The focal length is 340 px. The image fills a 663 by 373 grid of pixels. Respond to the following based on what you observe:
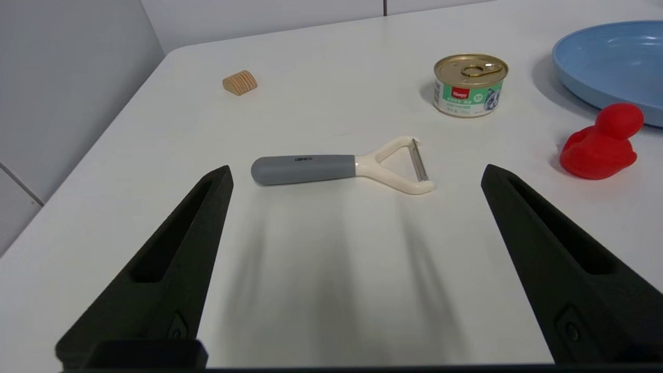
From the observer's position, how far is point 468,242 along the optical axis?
215 millimetres

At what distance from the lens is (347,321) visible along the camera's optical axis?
0.615 ft

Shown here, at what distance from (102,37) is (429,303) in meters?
0.492

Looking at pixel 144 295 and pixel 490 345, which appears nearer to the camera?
pixel 144 295

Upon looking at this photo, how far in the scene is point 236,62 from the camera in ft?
1.627

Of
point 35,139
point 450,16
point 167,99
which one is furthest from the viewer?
point 450,16

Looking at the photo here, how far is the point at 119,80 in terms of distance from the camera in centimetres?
44.4

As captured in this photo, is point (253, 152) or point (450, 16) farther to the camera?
point (450, 16)

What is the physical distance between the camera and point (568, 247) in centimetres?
8.4

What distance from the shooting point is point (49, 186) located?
0.311 metres

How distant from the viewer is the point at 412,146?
292 mm

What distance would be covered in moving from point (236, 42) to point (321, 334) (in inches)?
20.94

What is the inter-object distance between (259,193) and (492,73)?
235mm

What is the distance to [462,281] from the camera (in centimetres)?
19.5

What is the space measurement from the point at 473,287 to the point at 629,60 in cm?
33.7

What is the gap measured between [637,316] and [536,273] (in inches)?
1.01

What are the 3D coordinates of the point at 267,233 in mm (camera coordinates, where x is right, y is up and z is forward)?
(-50, -31, 242)

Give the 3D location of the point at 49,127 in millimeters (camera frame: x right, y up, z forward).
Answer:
(-277, 61, 319)

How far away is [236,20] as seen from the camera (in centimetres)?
56.4

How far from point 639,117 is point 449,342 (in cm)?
20.4

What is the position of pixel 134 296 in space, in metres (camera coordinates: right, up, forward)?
(-0.042, -0.022, 0.069)

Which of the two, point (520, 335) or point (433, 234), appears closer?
point (520, 335)

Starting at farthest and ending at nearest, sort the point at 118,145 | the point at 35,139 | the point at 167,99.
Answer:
1. the point at 167,99
2. the point at 118,145
3. the point at 35,139
